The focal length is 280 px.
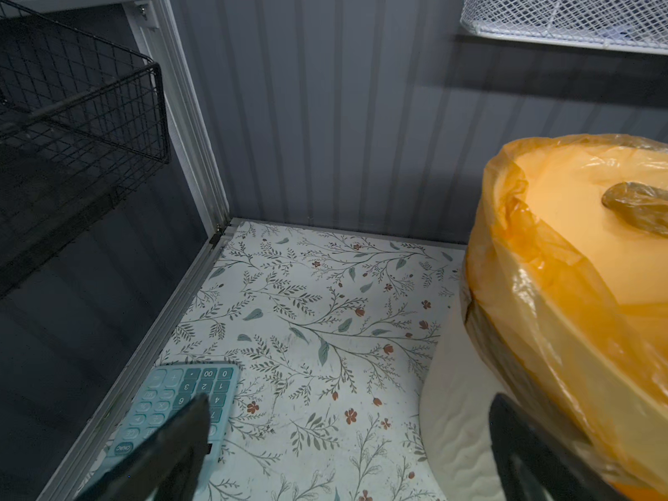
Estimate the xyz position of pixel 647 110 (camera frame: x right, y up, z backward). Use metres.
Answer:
(0.466, 0.194, -0.393)

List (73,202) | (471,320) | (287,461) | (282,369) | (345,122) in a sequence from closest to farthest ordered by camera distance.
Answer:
1. (471,320)
2. (73,202)
3. (287,461)
4. (282,369)
5. (345,122)

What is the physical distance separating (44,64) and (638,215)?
1.932ft

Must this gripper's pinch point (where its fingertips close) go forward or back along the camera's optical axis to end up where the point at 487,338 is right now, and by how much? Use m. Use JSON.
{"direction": "forward", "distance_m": 0.067}

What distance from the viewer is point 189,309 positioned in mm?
471

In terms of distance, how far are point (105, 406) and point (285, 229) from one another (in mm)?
384

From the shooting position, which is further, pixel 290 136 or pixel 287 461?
pixel 290 136

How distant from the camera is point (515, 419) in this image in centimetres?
7.7

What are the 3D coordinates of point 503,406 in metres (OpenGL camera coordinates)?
(0.052, -0.045, -0.083)

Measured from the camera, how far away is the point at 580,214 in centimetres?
26.4

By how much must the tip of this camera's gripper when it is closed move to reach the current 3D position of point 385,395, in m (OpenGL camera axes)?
(0.066, -0.134, -0.285)

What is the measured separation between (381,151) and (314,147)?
12.4 centimetres

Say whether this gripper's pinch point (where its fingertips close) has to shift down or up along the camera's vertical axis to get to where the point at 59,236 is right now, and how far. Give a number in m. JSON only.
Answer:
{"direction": "up", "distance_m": 0.059}

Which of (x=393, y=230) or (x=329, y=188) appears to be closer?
(x=329, y=188)

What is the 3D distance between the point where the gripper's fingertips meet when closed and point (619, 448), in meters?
0.104

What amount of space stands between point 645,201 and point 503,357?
8.94 inches

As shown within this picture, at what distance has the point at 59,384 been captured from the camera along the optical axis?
0.360 m

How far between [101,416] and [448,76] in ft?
2.221

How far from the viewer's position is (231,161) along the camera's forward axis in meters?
0.571

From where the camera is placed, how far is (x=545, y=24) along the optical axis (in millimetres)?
261

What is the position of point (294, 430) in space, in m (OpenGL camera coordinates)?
(-0.048, -0.209, -0.353)

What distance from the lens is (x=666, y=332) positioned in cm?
25.9

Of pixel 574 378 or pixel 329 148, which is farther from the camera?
pixel 329 148

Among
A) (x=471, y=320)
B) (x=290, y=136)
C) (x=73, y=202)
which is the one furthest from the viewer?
(x=290, y=136)

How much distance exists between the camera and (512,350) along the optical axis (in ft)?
0.461

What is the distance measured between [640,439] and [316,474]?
0.316 m

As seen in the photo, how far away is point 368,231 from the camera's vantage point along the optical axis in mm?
634
